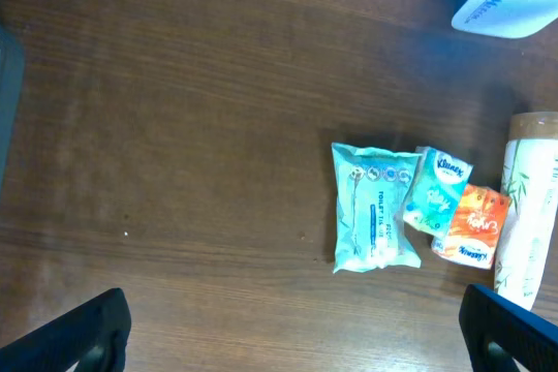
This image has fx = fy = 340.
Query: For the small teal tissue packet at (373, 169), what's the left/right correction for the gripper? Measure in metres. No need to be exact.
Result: 0.07 m right
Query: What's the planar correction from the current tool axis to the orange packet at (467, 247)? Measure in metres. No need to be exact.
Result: 0.17 m right / 0.12 m down
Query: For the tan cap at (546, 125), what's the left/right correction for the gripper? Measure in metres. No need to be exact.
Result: 0.23 m right
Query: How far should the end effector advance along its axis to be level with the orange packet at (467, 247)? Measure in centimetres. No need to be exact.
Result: 20 cm
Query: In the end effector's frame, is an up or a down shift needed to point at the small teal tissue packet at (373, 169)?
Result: down
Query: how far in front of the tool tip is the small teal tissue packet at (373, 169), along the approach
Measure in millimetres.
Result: 210 mm
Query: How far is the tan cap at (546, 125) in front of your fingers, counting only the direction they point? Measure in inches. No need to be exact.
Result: 9 in
